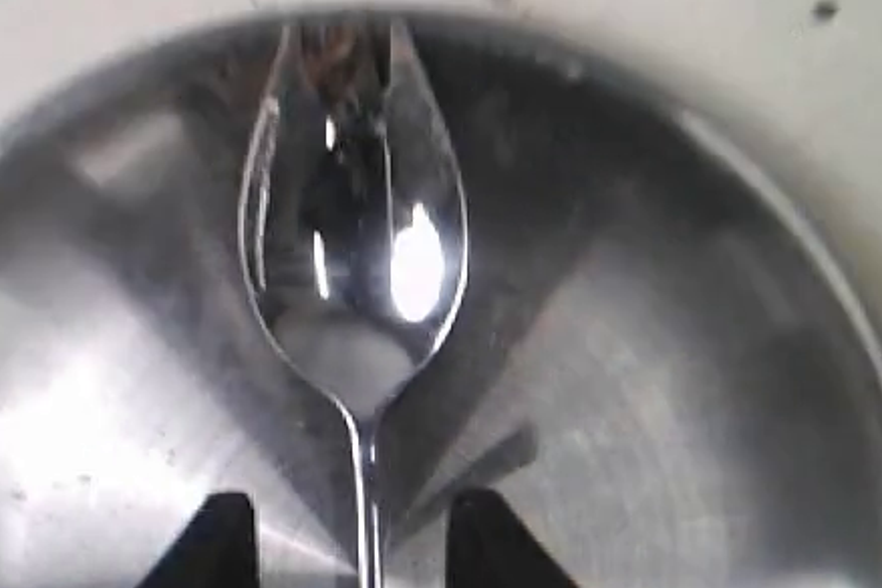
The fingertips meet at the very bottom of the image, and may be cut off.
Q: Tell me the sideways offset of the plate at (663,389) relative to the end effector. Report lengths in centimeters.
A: 5.9 centimeters right.
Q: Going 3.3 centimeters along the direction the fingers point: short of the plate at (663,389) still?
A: Yes.
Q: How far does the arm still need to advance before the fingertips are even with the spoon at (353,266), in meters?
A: Around 0.061 meters.
